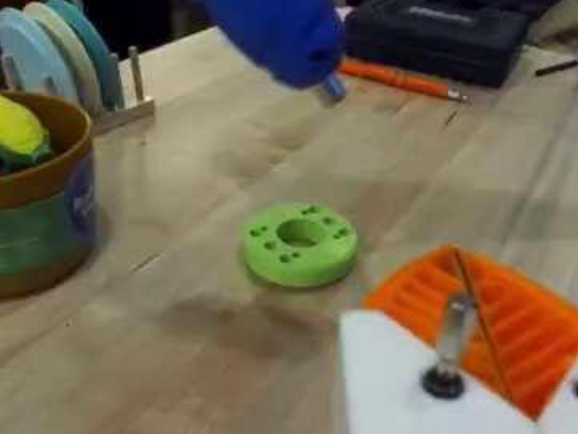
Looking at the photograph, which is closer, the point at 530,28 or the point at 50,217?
the point at 50,217

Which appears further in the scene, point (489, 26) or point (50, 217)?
point (489, 26)

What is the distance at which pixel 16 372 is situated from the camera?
0.357 meters

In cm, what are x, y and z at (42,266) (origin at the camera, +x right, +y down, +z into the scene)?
(-16.6, 3.4, 40.1)

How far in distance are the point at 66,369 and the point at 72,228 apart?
3.88 inches

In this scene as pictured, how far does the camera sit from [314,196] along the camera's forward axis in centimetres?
53.0

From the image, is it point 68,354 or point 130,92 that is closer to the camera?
point 68,354

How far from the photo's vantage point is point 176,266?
0.442 metres

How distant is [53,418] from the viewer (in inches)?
13.00

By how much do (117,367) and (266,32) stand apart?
0.759ft

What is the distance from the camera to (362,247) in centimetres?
47.1

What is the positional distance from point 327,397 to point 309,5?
8.86 inches

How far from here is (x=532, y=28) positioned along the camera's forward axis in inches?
36.94

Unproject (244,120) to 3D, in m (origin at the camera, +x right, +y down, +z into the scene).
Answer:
(-0.049, -0.106, 0.653)

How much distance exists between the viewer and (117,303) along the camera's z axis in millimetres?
408

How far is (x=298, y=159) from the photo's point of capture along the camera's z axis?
585mm

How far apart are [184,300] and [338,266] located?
0.113 metres

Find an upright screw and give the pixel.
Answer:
(450, 341)
